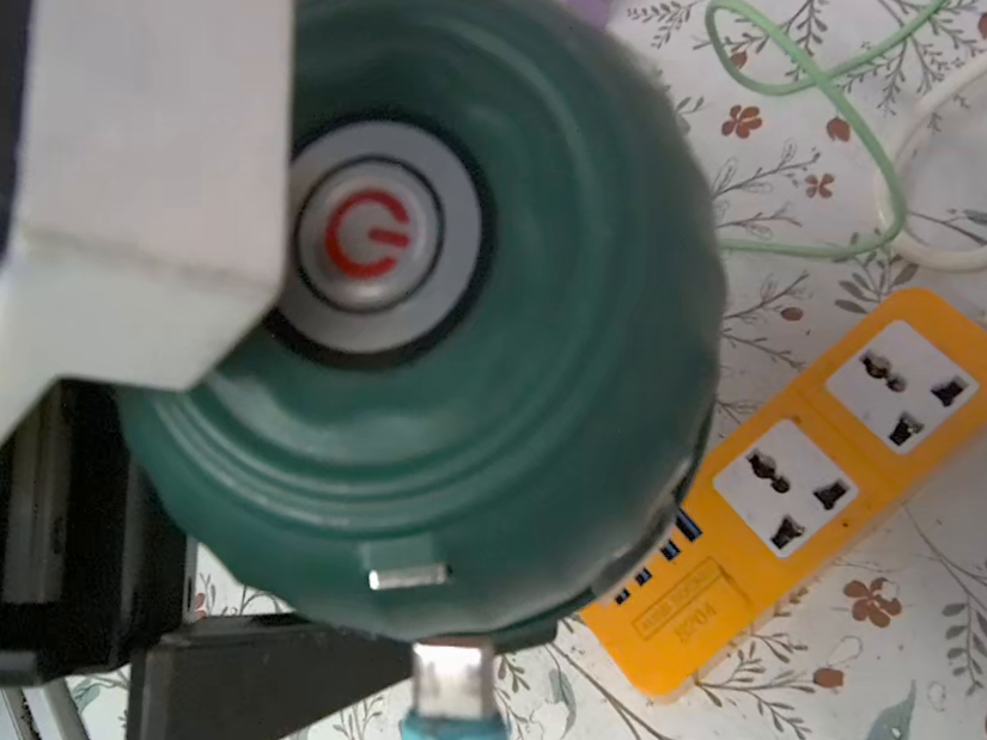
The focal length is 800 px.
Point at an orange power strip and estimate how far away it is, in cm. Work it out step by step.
Pixel: (919, 379)
Opposite edges: (607, 651), (979, 326)
Apparent size = √((979 - 607)² + (651 - 326)²) = 494 px
Real size ≈ 16.0 cm
Distance = focal length · real size / apparent size = 800 · 16.0 / 494 = 25.9 cm
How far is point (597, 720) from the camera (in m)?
0.291
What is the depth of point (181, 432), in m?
0.088
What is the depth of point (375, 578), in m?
0.086
